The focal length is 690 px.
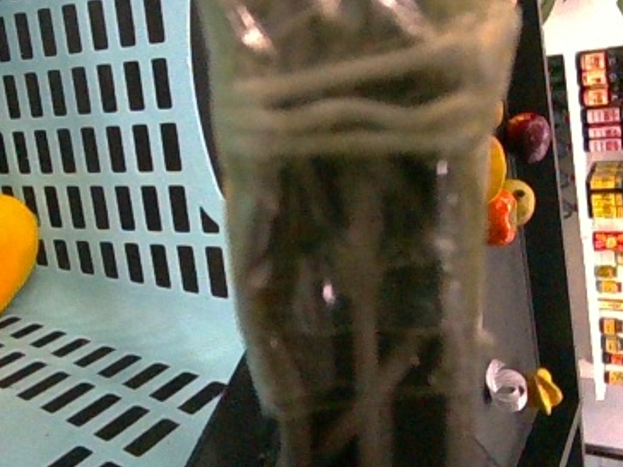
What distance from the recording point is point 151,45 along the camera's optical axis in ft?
0.91

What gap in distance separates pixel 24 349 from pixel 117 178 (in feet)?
0.28

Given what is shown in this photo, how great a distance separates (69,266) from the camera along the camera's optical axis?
1.074 ft

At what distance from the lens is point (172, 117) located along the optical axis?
28.3 cm

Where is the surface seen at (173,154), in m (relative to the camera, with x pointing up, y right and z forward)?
(0.034, -0.059, 0.288)

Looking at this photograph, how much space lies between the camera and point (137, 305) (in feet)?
1.02

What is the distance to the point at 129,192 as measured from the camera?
11.89 inches

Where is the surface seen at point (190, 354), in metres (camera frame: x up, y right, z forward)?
(-0.052, -0.052, 0.291)

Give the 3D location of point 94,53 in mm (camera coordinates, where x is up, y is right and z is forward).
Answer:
(79, -95, 289)

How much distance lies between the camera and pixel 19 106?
31.3 cm

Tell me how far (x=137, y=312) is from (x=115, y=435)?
8.2 centimetres

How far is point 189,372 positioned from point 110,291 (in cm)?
6.6

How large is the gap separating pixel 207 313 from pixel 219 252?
2.9 cm

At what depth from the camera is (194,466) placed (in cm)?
7.3

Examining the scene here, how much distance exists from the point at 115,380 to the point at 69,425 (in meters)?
0.03

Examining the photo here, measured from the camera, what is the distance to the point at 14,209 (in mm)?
312

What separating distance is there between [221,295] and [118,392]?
0.06m

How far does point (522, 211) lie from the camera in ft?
3.60
